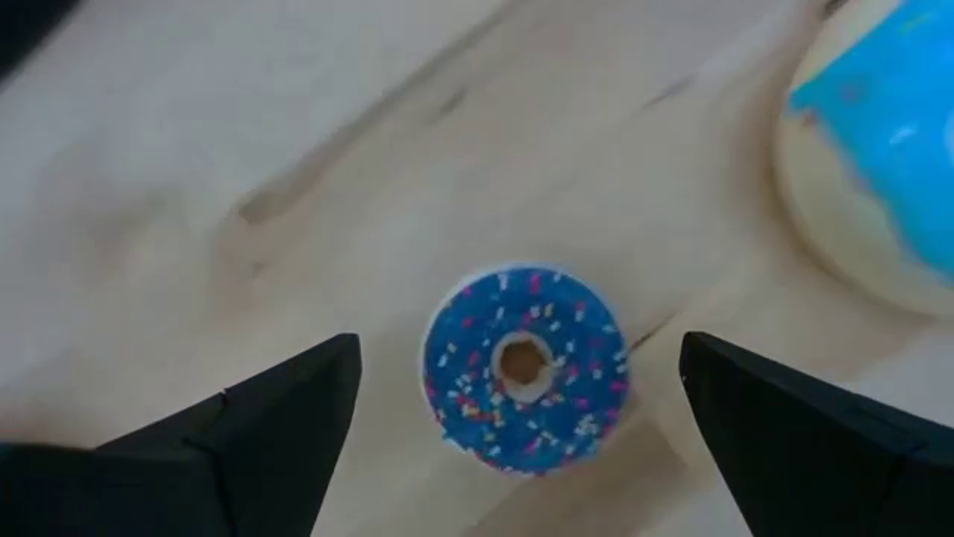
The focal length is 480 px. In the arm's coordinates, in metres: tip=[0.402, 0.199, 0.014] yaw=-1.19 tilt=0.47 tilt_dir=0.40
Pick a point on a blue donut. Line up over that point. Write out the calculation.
Blue donut: pixel (528, 437)
Where the gripper would land: (524, 357)
Error right in the image ~ 0.001 m
Error up in the image ~ -0.017 m
Image right, in the arm's axes = (cos(yaw), sin(yaw)) = (cos(-1.19), sin(-1.19)) = (0.372, -0.928)
Image up, in the arm's axes = (-sin(yaw), cos(yaw)) = (0.928, 0.372)
Move = error right * image right + error up * image up = 0.001 * (0.372, -0.928) + (-0.017) * (0.928, 0.372) = (-0.015, -0.007) m
Target = tip + move = (0.402, 0.199) + (-0.015, -0.007) = (0.387, 0.192) m
Length of the move = sqrt((-0.015)**2 + (-0.007)**2) = 0.017 m
Lined up already (within 0.02 m)? 0.017 < 0.02, so yes
